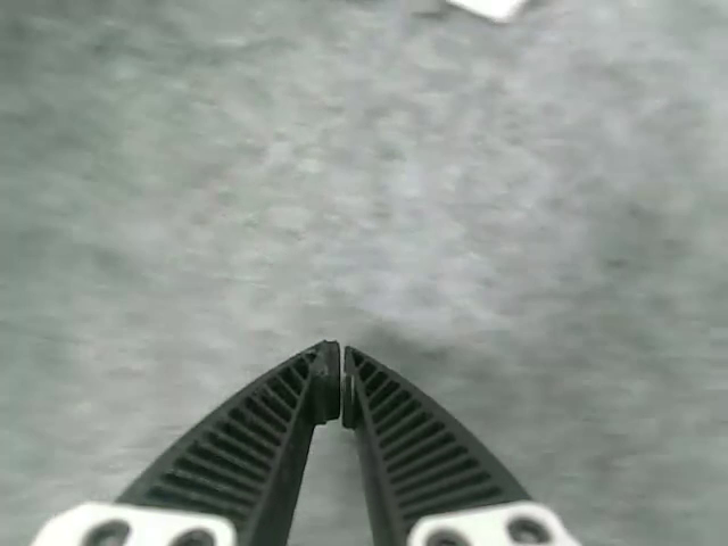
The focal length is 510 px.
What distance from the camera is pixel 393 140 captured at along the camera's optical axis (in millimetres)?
145

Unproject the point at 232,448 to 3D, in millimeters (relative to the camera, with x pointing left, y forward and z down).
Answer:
(26, 92, 31)

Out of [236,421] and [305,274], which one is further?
[305,274]

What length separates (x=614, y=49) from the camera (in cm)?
15.0

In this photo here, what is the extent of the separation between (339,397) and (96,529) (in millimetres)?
62

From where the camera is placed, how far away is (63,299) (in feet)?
0.448

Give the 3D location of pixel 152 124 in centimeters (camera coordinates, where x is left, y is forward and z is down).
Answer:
(6.1, 14.2, -4.1)

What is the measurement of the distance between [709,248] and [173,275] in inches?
5.92

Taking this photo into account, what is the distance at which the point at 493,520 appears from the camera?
0.242ft

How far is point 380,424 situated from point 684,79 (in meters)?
0.134

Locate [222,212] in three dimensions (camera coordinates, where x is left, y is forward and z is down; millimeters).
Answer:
(42, 141, -17)

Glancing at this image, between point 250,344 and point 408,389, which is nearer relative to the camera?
point 408,389

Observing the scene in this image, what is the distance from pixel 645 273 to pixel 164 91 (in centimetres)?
14.4

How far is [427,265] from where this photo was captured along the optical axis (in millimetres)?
142

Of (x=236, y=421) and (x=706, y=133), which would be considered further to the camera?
(x=706, y=133)

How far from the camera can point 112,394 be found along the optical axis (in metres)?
0.135

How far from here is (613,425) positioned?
142 mm

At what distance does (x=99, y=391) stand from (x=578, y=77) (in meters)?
0.158

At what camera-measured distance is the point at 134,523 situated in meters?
0.070

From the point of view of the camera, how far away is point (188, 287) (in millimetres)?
138

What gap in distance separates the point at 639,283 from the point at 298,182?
0.328ft
